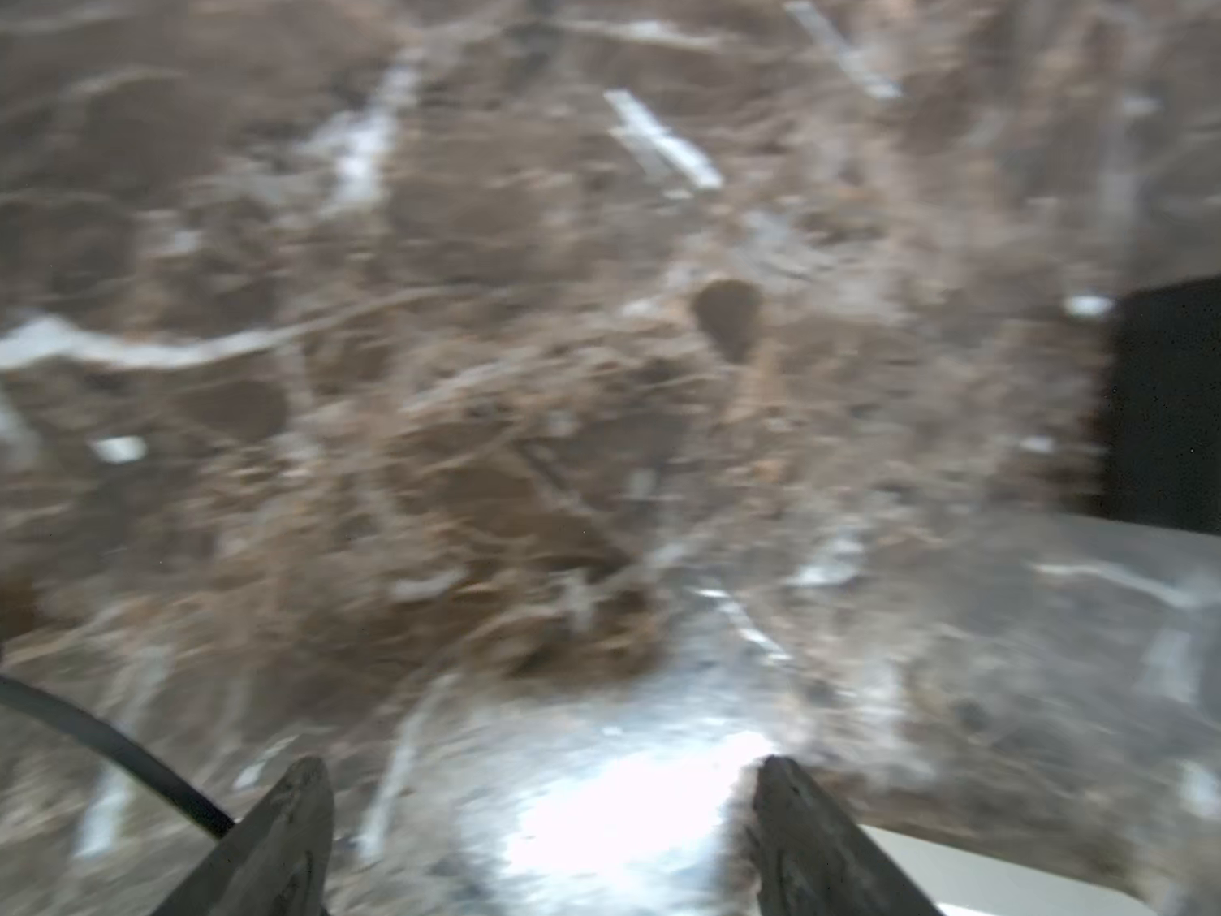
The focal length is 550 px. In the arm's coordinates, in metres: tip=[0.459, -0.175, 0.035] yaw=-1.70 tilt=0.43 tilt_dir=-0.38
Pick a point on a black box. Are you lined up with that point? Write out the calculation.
Black box: pixel (1177, 407)
Going straight down, the gripper lands at: (527, 728)
Offset right in the image ~ 0.138 m
Offset up in the image ~ 0.063 m
Image right, in the arm's axes = (cos(yaw), sin(yaw)) = (cos(-1.70), sin(-1.70)) = (-0.129, -0.992)
Image up, in the arm's axes = (-sin(yaw), cos(yaw)) = (0.992, -0.129)
Move = offset right * image right + offset up * image up = 0.138 * (-0.129, -0.992) + 0.063 * (0.992, -0.129) = (0.045, -0.145) m
New position = tip + move = (0.459, -0.175) + (0.045, -0.145) = (0.504, -0.320) m
Distance to move = sqrt(0.045**2 + (-0.145)**2) = 0.152 m
Lined up (within 0.02 m)? 0.152 >= 0.02, so no
